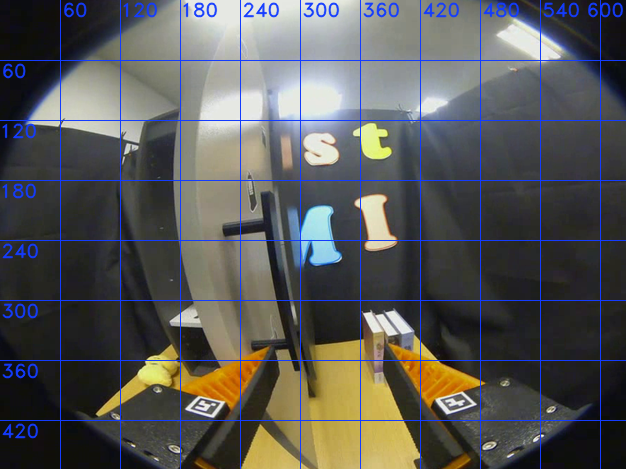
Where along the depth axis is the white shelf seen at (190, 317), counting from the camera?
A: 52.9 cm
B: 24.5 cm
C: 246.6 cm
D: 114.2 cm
A: 52.9 cm

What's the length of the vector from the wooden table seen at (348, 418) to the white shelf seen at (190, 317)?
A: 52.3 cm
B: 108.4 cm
A: 52.3 cm

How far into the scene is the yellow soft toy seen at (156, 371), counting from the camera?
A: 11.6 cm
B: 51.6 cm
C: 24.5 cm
B: 51.6 cm

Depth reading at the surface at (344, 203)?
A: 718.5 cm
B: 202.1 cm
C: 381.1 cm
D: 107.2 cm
D: 107.2 cm

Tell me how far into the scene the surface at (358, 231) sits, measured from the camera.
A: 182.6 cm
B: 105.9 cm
B: 105.9 cm

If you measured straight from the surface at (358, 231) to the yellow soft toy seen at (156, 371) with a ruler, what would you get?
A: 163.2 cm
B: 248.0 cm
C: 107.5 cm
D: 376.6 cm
C: 107.5 cm

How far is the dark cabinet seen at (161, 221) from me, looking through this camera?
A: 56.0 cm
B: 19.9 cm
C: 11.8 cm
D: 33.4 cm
A: 56.0 cm

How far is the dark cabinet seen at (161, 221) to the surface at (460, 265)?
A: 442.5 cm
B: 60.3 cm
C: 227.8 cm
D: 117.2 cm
D: 117.2 cm

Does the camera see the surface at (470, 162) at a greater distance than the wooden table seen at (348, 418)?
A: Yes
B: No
A: Yes

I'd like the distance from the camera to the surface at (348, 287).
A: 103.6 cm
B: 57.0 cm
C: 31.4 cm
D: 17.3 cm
A: 103.6 cm

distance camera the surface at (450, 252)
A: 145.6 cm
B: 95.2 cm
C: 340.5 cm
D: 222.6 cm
B: 95.2 cm

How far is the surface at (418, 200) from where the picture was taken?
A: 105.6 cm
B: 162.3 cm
A: 105.6 cm

